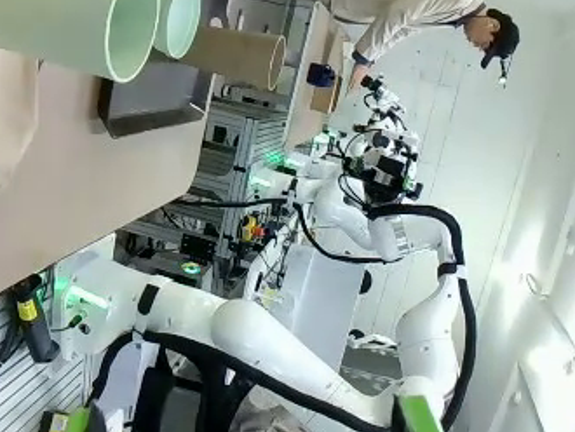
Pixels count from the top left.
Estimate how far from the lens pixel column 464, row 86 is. Looks like 5.22 m.
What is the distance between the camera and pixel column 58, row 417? Maybe 1.14 m.
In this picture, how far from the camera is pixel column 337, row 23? I'd say 2.86 m.
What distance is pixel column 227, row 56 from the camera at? 0.94 m or so.
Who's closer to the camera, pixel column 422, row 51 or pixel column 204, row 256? It's pixel column 204, row 256.
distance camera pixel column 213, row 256 Depth: 2.72 m.
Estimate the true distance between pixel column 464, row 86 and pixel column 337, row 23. approx 2.69 m
